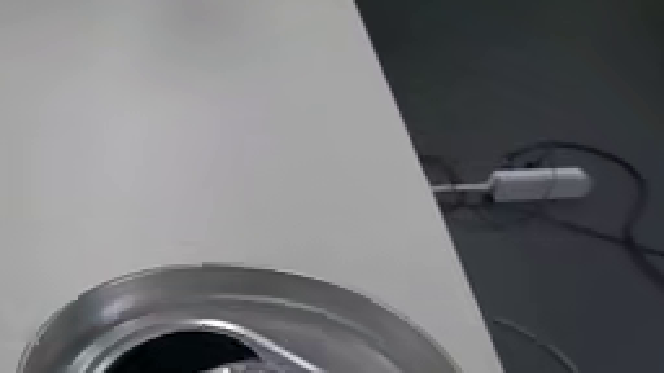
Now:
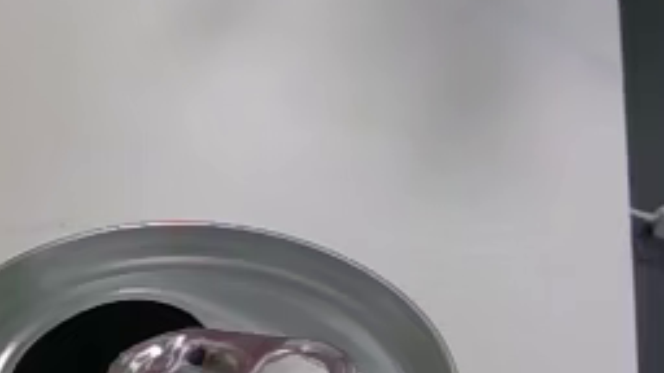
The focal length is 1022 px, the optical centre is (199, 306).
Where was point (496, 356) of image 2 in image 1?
[274, 193]
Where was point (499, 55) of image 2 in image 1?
out of view
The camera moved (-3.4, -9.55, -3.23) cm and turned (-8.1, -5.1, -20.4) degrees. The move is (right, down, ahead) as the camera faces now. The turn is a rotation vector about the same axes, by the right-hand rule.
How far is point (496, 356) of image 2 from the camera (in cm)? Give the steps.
In image 1: (274, 193)
Lens distortion: small
With the camera's turn undone = (274, 193) rotated by (8.1, 5.1, 20.4) degrees = (430, 95)
Disparity in y = 95 − 356 = -261 px
Pixels from centre = 95 − 306 = -211 px
Depth = (focal length × move down − pixels from centre × move ahead) / disparity = (1022 × (-9.55) − (-211) × (-3.23)) / (-261) = (-9760.1 − 681.53) / (-261) = -10441.63 / (-261) = 40.0 cm
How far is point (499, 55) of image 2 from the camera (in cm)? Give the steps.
In image 1: out of view, so can't triangulate
Depth ≈ 57.6 cm
